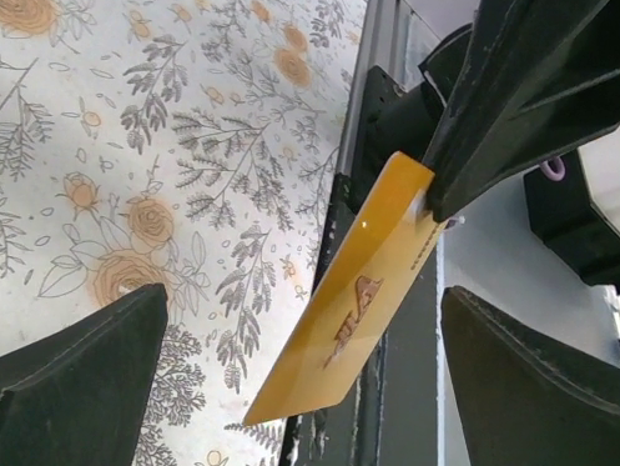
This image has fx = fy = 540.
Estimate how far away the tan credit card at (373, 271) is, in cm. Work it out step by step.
Actual span ≈ 8.2 cm
Edge pixels: (293, 415), (430, 170)
Span in the image = sqrt((430 - 293)^2 + (415 - 170)^2) = 281 px
Distance = focal length * actual span / span in the image = 540 * 8.2 / 281 = 15.8 cm
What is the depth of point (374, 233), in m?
0.144
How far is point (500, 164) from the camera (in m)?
0.166
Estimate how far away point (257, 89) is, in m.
0.407
